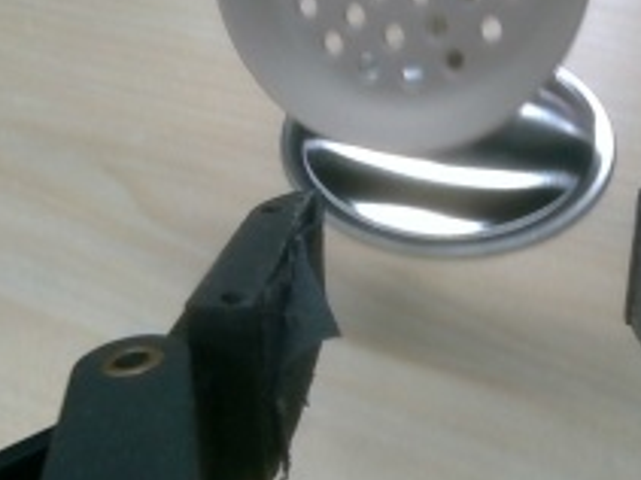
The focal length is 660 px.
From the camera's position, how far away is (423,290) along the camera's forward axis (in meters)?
0.241

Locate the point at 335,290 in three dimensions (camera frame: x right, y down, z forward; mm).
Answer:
(7, 18, 247)

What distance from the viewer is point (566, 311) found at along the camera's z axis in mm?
227

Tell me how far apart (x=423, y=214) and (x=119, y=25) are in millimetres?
225

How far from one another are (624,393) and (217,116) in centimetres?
21.5

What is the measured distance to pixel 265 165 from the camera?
294 millimetres

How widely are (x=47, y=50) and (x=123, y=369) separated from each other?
346 mm

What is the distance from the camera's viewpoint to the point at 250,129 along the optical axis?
311mm

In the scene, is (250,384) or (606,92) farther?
(606,92)

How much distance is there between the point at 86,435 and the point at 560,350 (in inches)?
7.39

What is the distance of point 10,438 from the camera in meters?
0.226

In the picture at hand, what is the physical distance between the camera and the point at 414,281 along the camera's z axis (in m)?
0.245

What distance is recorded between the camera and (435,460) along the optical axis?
201 millimetres

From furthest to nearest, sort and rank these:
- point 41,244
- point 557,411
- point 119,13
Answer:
point 119,13, point 41,244, point 557,411

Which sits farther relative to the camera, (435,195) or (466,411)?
(435,195)

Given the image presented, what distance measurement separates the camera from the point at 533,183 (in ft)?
0.851

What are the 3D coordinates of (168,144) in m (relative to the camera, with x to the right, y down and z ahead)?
(-0.067, -0.044, 0.310)

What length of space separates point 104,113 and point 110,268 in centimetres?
9.8

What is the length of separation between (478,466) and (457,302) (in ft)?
0.195

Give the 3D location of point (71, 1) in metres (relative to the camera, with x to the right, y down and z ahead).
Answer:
(-0.145, -0.141, 0.404)

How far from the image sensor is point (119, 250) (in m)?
0.272

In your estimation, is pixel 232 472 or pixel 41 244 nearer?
pixel 232 472

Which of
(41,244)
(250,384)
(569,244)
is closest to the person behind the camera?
(250,384)
